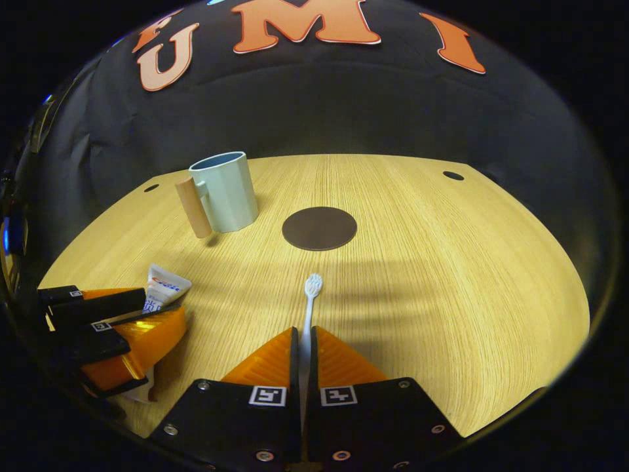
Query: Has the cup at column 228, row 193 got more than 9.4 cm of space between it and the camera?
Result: Yes.
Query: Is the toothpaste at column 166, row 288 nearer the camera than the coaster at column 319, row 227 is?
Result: Yes.
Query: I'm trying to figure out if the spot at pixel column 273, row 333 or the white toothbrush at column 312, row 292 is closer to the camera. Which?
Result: The spot at pixel column 273, row 333.
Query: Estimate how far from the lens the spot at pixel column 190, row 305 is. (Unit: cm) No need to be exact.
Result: About 17 cm.
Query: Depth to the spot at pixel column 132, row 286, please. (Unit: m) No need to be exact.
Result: About 0.18 m.
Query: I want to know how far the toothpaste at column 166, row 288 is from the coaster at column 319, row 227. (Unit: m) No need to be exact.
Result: About 0.19 m.
